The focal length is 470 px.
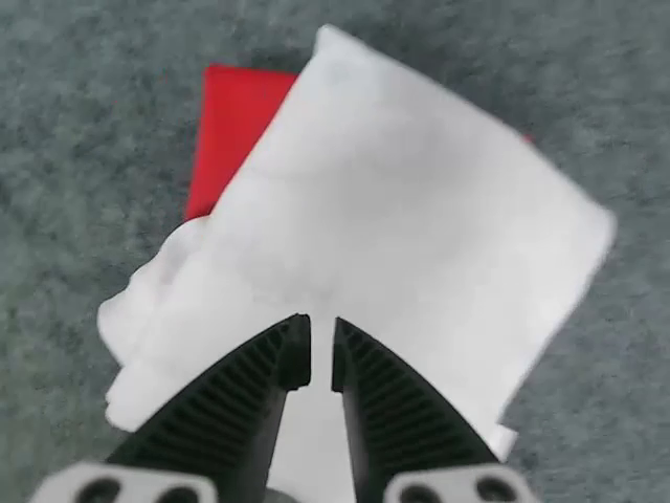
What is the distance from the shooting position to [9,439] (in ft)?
0.797

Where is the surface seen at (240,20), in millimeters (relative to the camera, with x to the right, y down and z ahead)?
(-58, -128, 262)

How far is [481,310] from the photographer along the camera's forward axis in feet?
0.719

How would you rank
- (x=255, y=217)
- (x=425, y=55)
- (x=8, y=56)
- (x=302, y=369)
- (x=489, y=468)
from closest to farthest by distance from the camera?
(x=489, y=468), (x=302, y=369), (x=255, y=217), (x=8, y=56), (x=425, y=55)

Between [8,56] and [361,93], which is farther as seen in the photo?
[8,56]

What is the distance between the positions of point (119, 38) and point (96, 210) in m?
0.091

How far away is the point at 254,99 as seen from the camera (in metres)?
0.205

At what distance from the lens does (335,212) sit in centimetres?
20.7

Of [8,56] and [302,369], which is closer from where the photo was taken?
[302,369]

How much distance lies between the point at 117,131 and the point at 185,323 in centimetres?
11.9

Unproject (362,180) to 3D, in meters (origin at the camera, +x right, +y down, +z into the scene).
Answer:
(0.008, -0.031, 0.208)

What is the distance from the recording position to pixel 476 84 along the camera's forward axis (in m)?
0.292

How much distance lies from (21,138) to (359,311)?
0.633ft

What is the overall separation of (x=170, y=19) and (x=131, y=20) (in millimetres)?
20

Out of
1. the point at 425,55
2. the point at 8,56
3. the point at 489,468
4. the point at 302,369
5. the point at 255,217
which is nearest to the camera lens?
the point at 489,468

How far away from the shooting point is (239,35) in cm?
26.2

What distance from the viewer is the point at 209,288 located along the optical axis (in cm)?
19.9

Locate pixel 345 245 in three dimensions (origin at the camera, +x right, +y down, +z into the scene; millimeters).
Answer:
(0, -3, 210)

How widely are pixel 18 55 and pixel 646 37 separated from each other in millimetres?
380

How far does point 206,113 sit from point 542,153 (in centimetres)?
21.0

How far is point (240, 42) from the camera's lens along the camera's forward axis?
10.32 inches

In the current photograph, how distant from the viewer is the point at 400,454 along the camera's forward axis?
0.276 ft

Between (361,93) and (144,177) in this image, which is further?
(144,177)
